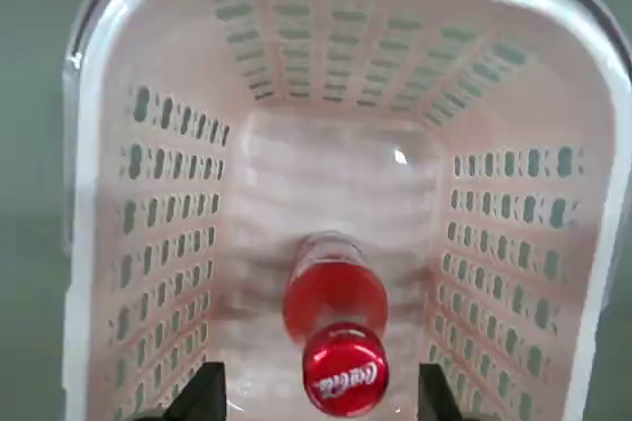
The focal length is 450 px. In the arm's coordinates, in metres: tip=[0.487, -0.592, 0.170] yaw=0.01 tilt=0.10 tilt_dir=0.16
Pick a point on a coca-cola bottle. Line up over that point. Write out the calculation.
Coca-cola bottle: at (342, 368)
Going straight down, the gripper lands at: (323, 379)
Gap right in the picture ≈ 0.005 m
Gap up in the picture ≈ 0.010 m
Picture right, in the arm's axes = (cos(yaw), sin(yaw)) = (cos(0.01), sin(0.01)) = (1.000, 0.010)
Picture up, in the arm's axes = (-sin(yaw), cos(yaw)) = (-0.010, 1.000)
Move = gap right * picture right + gap up * picture up = 0.005 * (1.000, 0.010) + 0.010 * (-0.010, 1.000) = (0.005, 0.010) m
Target = tip + move = (0.487, -0.592) + (0.005, 0.010) = (0.492, -0.582) m
Length of the move = sqrt(0.005^2 + 0.010^2) = 0.011 m
Lined up already (within 0.02 m)? 0.011 < 0.02, so yes
